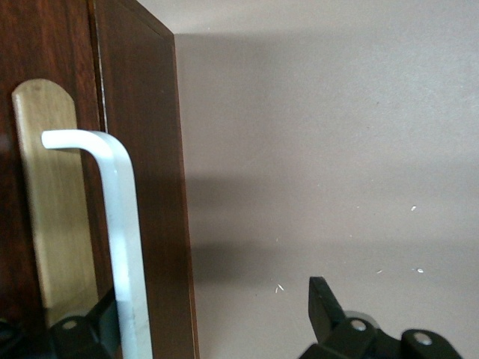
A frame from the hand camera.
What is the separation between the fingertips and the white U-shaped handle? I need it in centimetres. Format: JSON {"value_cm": 9.8}
